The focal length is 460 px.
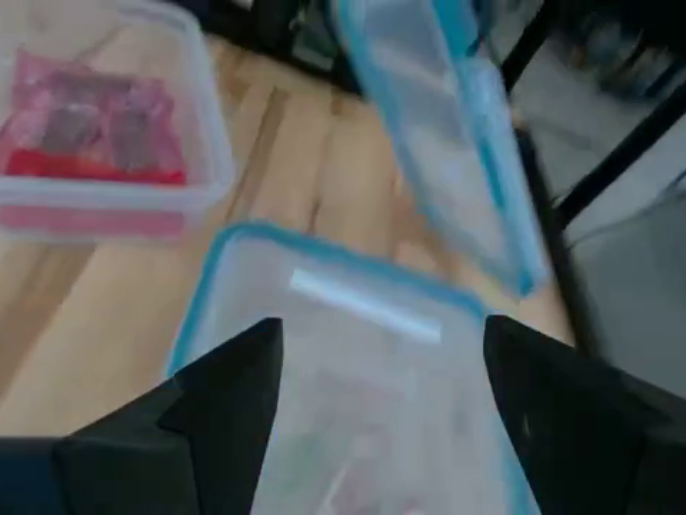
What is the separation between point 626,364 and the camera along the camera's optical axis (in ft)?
5.236

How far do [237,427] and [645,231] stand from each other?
277.6 cm

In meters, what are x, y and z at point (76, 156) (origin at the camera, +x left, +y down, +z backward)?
(0.197, -0.075, -0.340)

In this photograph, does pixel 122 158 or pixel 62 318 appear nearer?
pixel 62 318

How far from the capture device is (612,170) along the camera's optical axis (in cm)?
139.9

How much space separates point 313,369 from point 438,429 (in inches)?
3.71

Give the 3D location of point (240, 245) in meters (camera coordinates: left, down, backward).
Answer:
(0.056, -0.007, -0.252)

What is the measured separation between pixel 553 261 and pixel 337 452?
0.342 metres

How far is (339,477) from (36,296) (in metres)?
0.203

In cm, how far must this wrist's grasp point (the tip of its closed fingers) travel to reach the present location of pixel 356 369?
21.6

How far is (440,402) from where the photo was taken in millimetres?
327

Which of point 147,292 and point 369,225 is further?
point 369,225

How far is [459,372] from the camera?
35.3 centimetres

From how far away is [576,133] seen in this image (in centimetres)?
281.8

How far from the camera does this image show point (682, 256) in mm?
2338

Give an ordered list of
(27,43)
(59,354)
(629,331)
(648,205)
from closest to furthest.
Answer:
(59,354) < (27,43) < (629,331) < (648,205)

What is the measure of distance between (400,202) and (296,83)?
0.644ft

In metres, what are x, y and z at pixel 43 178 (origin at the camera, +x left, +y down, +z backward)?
(0.191, -0.051, -0.292)

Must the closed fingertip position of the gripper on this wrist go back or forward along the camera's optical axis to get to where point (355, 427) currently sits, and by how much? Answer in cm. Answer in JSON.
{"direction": "forward", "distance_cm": 18.0}

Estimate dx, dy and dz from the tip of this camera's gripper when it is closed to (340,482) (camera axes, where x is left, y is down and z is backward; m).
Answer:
(0.012, 0.110, -0.154)

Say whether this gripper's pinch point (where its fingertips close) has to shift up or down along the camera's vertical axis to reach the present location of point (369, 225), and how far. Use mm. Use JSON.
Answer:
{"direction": "up", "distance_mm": 48}

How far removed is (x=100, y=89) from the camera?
39.7cm

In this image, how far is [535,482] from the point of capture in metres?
0.085

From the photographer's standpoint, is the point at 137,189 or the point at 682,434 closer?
the point at 682,434

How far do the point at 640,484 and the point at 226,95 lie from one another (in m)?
0.476

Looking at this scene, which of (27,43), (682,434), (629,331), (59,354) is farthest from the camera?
(629,331)

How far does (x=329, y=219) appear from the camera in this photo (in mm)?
407
